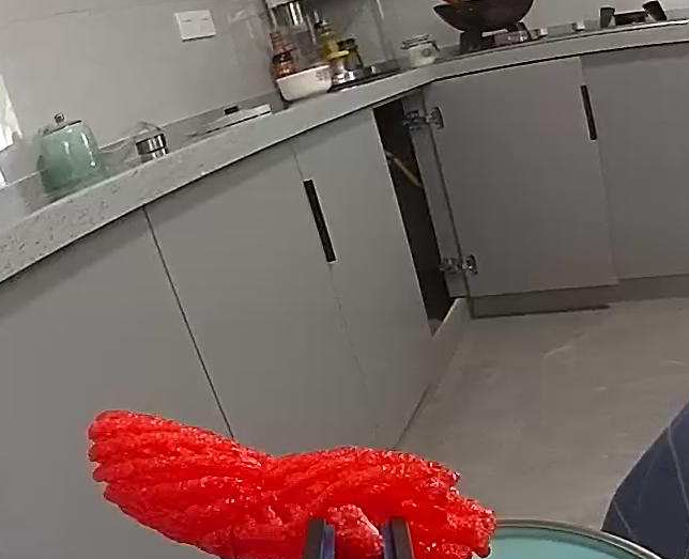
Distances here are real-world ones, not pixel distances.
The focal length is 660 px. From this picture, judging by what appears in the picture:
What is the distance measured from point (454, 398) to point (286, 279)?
75.0cm

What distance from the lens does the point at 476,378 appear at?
1.689 metres

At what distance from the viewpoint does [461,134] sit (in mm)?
1834

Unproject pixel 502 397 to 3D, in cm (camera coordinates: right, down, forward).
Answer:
(38.7, 28.2, 156.5)

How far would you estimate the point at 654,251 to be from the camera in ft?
5.755

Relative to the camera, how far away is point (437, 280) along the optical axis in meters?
2.018

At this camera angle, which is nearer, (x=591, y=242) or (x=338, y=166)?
(x=338, y=166)

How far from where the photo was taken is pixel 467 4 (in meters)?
1.827

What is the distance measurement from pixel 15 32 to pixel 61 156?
33.8 centimetres

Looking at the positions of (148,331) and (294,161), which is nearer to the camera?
(148,331)

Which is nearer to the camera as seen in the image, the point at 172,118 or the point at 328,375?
the point at 328,375

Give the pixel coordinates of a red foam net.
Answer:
[266,492]

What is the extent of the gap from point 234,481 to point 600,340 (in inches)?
67.49

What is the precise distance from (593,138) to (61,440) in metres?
1.562

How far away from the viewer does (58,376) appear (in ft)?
2.014

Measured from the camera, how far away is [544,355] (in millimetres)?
1701

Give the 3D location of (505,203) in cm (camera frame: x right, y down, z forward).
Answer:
(46.1, -22.6, 186.6)

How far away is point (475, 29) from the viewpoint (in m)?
1.883
